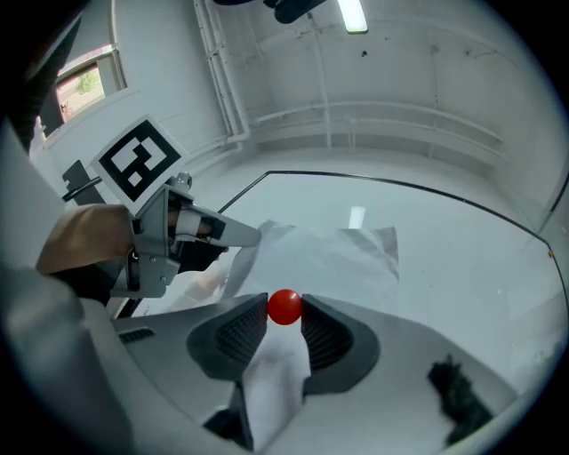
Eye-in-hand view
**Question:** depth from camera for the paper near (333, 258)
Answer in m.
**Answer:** That's 0.184 m.

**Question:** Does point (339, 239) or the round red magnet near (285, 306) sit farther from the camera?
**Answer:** The farther one is point (339, 239).

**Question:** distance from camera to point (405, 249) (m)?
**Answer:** 0.163 m, roughly.

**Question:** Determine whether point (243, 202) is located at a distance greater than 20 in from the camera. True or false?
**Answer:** false

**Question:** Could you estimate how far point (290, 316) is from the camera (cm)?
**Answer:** Approximately 9.3 cm.

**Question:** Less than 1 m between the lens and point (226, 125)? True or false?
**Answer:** false

